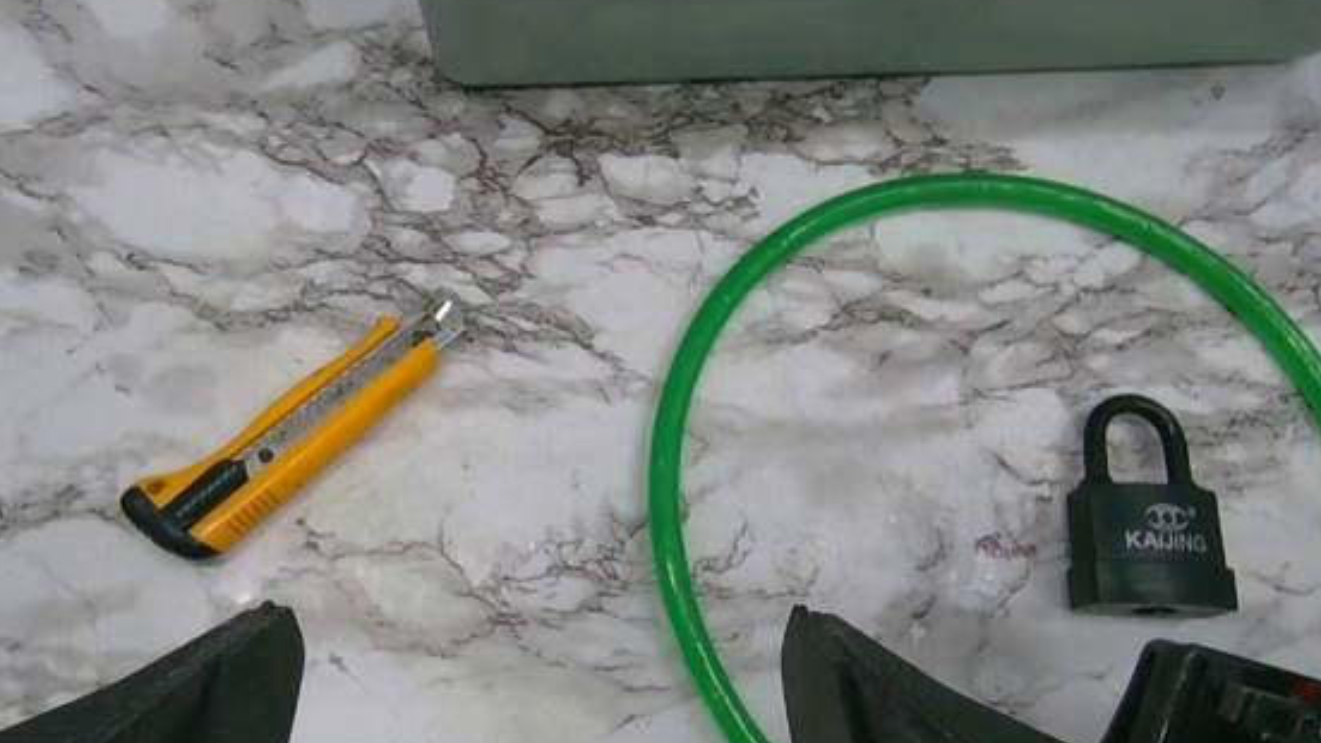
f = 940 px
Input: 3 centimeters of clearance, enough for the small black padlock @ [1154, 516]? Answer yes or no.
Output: no
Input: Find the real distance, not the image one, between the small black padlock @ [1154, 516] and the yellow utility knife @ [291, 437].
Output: 32.4 centimeters
